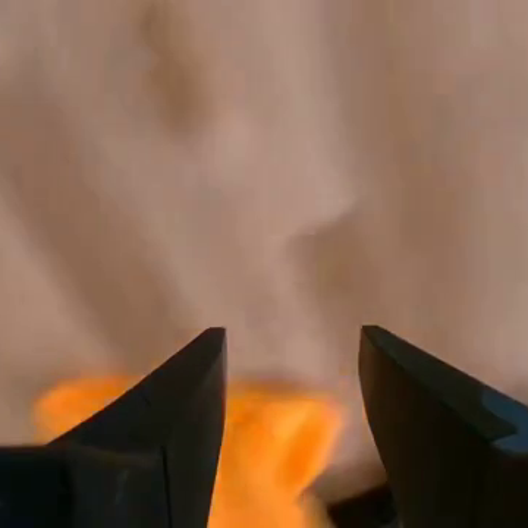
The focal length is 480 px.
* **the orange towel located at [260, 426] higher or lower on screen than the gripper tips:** lower
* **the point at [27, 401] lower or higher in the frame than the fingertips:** lower
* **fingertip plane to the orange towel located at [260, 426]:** 0.113 m
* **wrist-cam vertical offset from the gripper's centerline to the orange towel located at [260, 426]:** 0.115 m down
